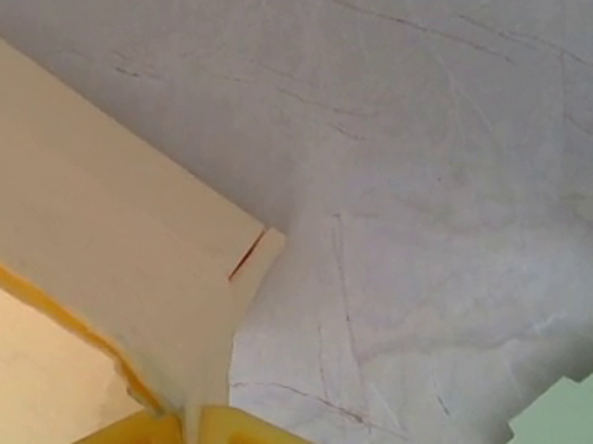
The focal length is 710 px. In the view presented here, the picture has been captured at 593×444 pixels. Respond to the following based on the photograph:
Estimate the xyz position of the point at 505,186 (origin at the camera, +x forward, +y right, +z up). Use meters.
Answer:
(0.209, 0.057, 0.010)

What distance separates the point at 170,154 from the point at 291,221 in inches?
1.69

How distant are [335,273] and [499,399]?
2.17 inches

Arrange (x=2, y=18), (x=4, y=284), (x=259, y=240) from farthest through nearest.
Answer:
(x=2, y=18)
(x=259, y=240)
(x=4, y=284)

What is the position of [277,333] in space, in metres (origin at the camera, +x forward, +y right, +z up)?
(0.214, -0.006, -0.033)

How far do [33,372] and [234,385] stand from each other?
0.117 metres

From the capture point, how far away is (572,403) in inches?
7.57

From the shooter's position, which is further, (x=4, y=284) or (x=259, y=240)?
(x=259, y=240)

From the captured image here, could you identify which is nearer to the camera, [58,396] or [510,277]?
[58,396]

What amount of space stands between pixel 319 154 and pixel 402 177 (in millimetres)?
25

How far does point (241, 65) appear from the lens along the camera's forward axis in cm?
21.8

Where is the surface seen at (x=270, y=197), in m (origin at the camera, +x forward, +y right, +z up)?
(0.215, -0.008, 0.007)

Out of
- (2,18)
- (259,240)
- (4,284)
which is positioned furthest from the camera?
(2,18)

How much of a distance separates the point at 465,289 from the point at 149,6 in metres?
0.129

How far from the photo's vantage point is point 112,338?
97mm

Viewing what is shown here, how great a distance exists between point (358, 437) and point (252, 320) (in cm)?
4.4

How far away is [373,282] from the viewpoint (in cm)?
21.1

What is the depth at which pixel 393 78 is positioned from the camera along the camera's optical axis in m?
0.213

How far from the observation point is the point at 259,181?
216 mm

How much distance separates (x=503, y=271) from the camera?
208 mm

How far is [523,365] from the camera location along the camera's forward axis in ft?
0.678

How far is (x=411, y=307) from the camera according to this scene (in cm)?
21.0

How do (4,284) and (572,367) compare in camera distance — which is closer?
(4,284)
